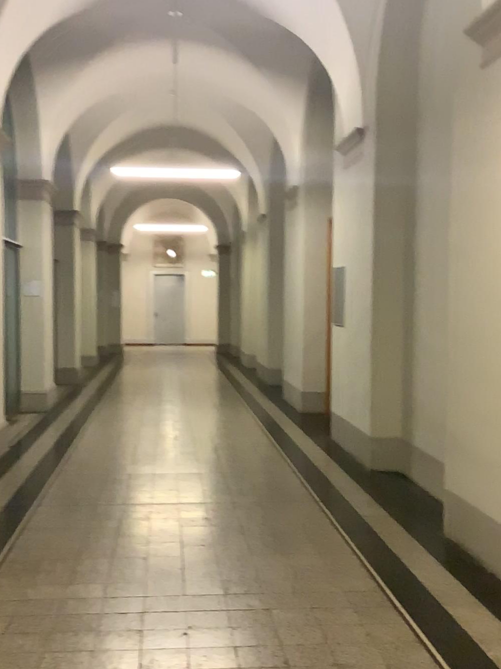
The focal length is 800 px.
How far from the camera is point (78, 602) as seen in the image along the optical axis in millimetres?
3832

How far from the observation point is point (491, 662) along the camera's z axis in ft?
10.7

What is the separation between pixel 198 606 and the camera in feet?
12.5

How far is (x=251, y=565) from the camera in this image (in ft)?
14.5

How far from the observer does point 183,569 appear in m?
4.33

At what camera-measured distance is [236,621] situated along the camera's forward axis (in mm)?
3641

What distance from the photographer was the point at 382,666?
10.6ft

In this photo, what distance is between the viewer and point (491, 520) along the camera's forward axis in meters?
4.47
